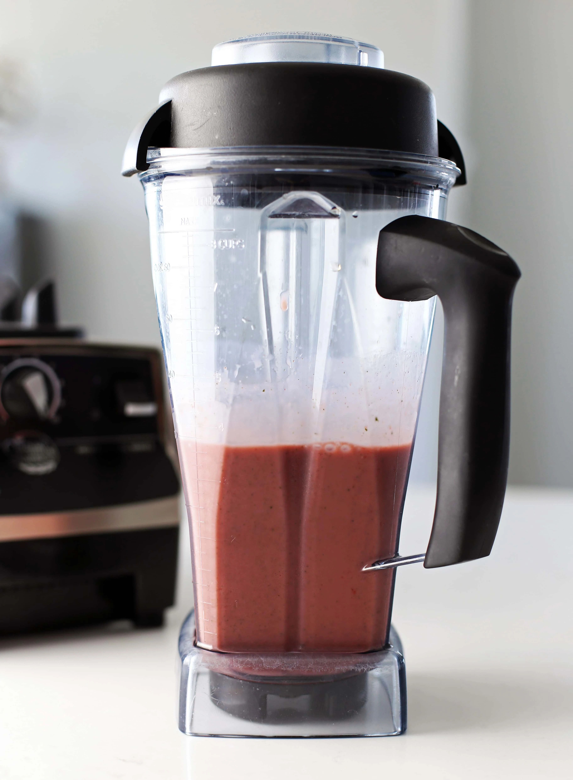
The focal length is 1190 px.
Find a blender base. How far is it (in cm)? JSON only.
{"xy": [290, 692], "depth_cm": 55.2}
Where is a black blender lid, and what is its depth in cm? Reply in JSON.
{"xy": [295, 103], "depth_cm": 52.1}
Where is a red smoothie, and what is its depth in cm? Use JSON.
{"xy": [293, 544], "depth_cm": 55.5}
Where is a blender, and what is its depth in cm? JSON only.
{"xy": [314, 371], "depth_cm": 55.0}
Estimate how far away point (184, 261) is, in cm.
55.7
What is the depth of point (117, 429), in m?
0.716
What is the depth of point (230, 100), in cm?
52.6
